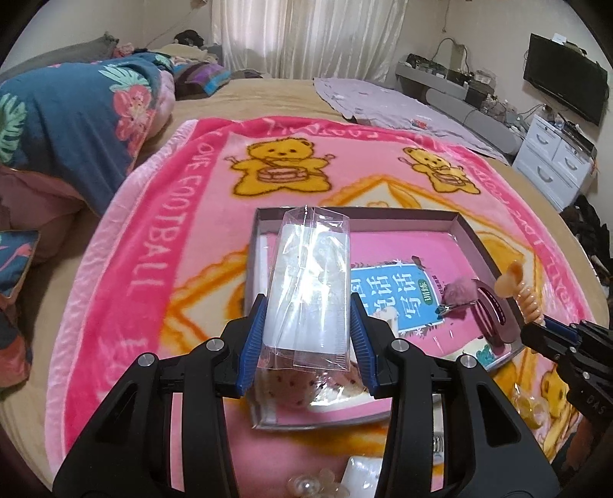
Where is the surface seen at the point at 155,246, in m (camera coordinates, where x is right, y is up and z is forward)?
(-0.196, -0.003, 0.263)

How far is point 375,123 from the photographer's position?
2.019ft

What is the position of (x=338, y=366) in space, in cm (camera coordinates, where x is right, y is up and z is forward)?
(1.5, -5.7, 10.0)

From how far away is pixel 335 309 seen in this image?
0.107 m

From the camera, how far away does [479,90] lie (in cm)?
138.3

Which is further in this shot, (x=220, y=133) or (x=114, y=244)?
(x=220, y=133)

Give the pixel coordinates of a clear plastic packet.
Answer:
(308, 284)

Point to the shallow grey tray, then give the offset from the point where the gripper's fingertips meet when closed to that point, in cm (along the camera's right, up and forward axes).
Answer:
[473,239], offset (24.4, 4.1, 14.9)

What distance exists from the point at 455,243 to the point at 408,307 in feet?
0.527

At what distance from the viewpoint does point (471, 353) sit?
19.1cm

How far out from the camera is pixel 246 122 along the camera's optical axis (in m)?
0.491

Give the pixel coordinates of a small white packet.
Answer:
(360,475)

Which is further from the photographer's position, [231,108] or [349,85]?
[349,85]

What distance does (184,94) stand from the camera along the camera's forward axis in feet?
2.714

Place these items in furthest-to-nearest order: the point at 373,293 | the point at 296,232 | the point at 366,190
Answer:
the point at 366,190, the point at 373,293, the point at 296,232

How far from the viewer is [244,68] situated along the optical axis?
1.915 m

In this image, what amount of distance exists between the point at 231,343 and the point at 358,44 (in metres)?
2.884

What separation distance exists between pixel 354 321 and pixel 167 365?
3.10 inches

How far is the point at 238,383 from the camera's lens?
2.51 inches

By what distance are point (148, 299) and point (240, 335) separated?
0.646 ft
